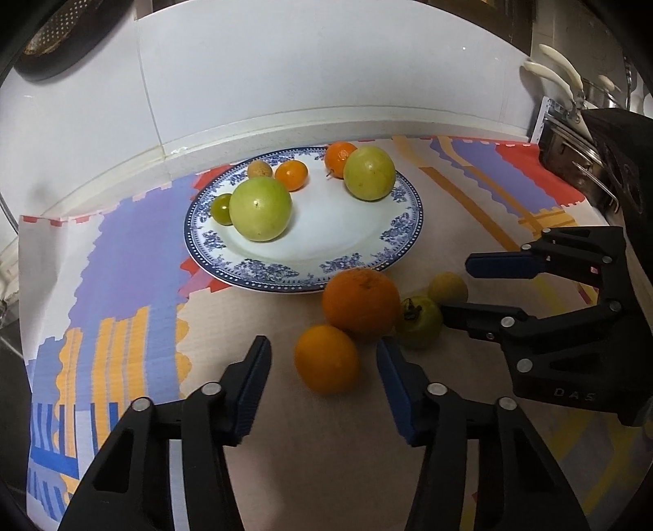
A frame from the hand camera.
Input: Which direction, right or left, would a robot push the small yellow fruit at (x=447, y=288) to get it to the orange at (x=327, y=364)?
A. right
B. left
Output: B
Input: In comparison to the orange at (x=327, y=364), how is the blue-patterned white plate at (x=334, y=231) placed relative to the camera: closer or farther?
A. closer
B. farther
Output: B
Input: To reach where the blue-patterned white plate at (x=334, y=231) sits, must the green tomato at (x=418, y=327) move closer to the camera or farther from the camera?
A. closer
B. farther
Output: B
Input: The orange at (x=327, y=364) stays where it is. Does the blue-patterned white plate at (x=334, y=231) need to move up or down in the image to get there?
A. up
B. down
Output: B
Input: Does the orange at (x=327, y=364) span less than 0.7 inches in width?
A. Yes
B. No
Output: B
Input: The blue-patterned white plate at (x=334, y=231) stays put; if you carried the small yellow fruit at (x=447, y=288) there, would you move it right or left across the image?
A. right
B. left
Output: B
